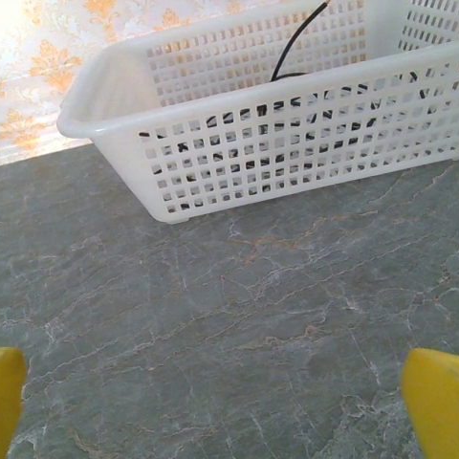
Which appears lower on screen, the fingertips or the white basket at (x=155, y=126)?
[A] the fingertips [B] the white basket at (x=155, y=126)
A
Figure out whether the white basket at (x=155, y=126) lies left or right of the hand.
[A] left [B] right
A
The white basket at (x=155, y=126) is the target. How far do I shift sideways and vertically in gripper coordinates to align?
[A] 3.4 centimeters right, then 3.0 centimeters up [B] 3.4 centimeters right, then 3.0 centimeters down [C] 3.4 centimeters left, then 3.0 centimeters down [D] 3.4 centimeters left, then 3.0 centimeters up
D
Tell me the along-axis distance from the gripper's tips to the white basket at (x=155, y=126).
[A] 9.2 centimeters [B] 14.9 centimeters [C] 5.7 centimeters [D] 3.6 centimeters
B
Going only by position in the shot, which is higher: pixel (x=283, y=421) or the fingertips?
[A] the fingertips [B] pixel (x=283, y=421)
A
